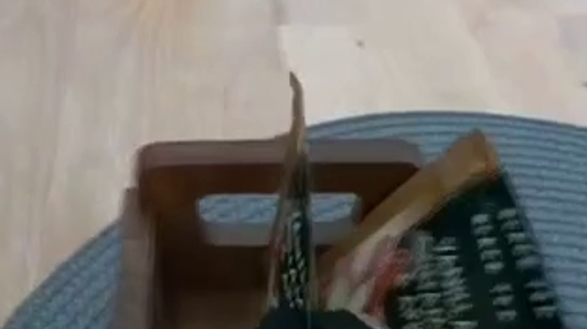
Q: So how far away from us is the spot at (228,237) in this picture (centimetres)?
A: 17.3 cm
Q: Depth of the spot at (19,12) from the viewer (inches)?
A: 11.2 in
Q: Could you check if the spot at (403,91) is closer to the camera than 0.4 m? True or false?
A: true
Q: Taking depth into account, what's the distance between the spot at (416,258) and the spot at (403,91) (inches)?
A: 6.0 in
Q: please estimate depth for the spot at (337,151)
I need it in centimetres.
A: 15.0 cm
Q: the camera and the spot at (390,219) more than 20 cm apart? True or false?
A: false
